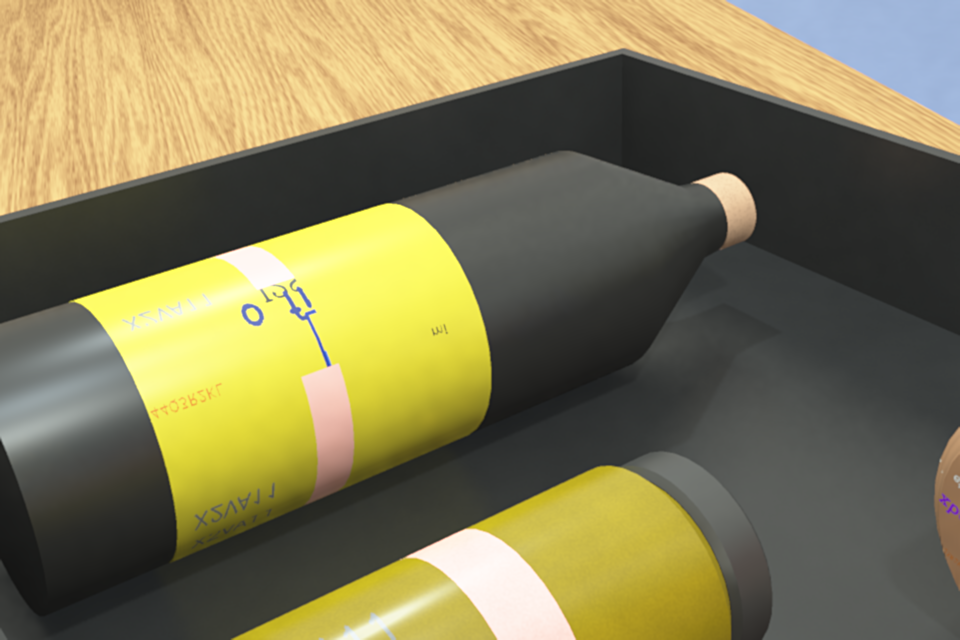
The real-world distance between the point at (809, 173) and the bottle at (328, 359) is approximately 267 mm.
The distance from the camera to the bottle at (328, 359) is 409 mm.
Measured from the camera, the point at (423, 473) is 469 mm away.
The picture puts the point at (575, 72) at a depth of 643 mm.
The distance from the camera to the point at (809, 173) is 579 mm.
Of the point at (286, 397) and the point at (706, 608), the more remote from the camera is the point at (286, 397).
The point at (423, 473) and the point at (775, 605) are 133 mm apart.
